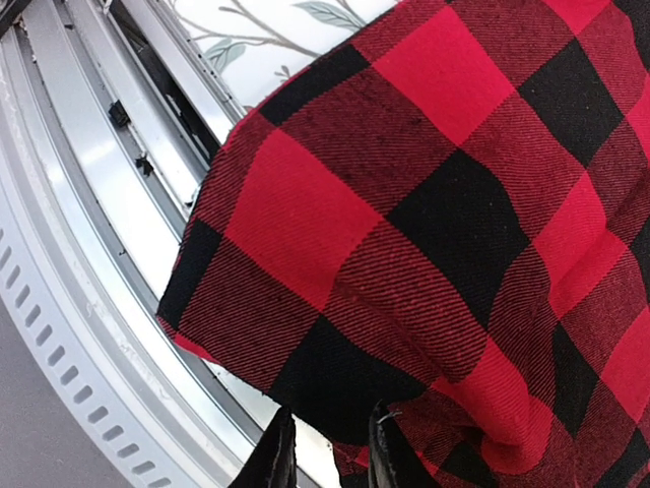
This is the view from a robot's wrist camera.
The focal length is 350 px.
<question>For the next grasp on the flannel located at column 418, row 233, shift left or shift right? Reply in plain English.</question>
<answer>Relative to my fingers, the flannel located at column 418, row 233 is on my right.</answer>
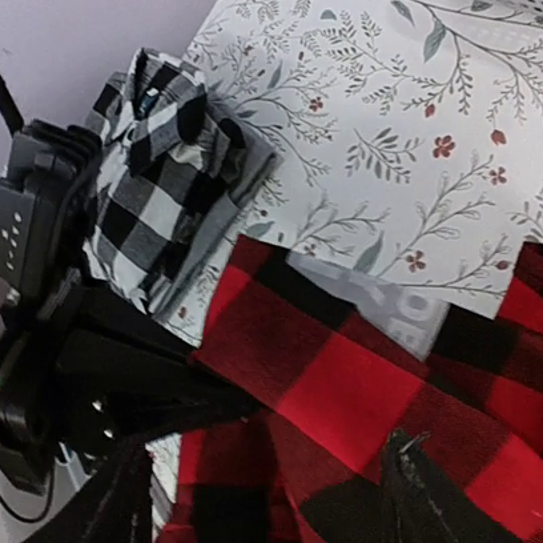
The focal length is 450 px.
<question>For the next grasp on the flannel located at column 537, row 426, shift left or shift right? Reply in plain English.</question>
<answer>Relative to my fingers, the flannel located at column 537, row 426 is on my right.</answer>
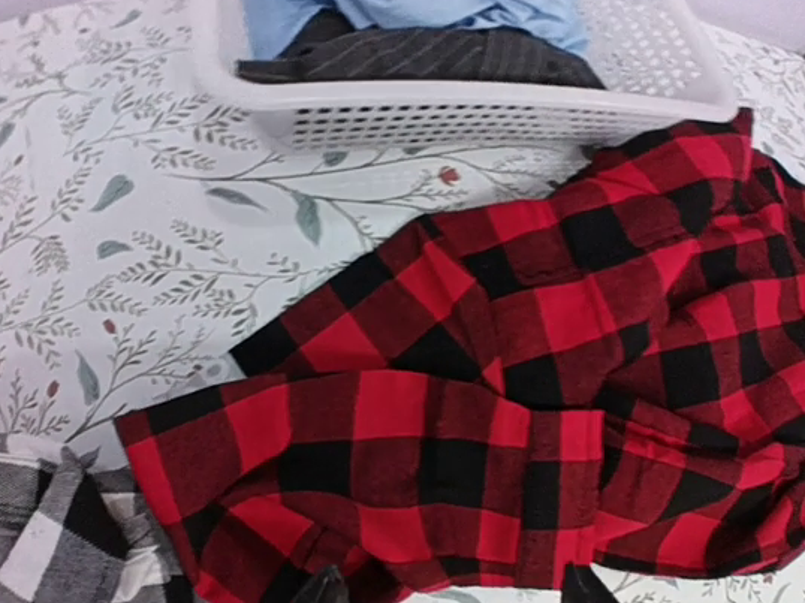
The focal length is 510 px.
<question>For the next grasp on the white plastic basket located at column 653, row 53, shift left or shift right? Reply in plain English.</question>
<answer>Relative to my fingers, the white plastic basket located at column 653, row 53 is on my right.</answer>
